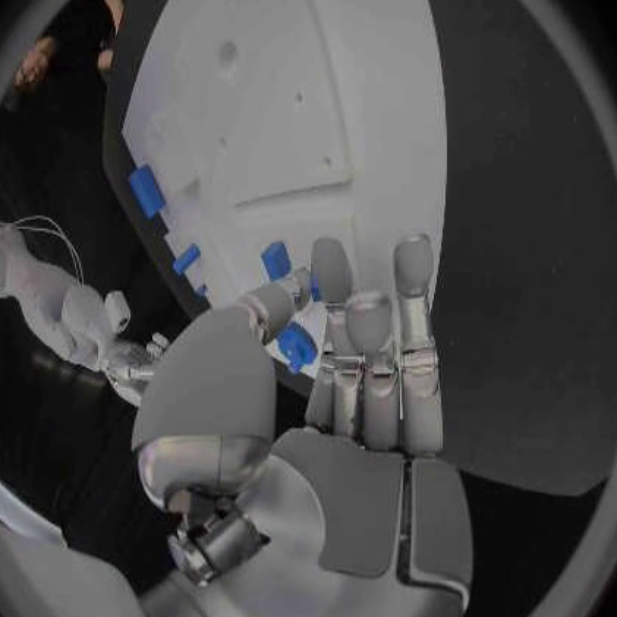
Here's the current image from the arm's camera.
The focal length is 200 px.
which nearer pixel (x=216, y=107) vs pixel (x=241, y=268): Pixel (x=216, y=107)
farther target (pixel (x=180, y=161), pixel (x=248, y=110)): Pixel (x=180, y=161)
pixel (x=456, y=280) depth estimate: 106 millimeters
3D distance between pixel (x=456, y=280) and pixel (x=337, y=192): 86 millimeters
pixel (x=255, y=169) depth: 120 millimeters
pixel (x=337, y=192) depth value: 113 millimeters
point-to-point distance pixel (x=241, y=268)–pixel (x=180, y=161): 113 millimeters
